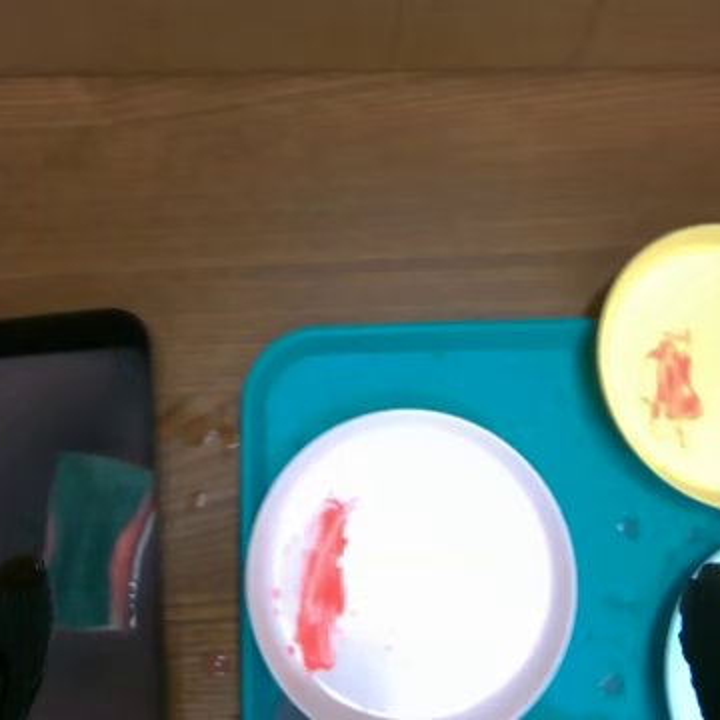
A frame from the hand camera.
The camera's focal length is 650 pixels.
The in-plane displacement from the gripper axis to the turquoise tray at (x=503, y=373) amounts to 88 mm right and 123 mm down.
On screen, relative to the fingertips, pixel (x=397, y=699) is lower.
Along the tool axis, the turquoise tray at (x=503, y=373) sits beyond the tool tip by 311 mm.
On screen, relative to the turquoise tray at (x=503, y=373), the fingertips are lower.
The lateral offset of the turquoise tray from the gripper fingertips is 88 mm right.
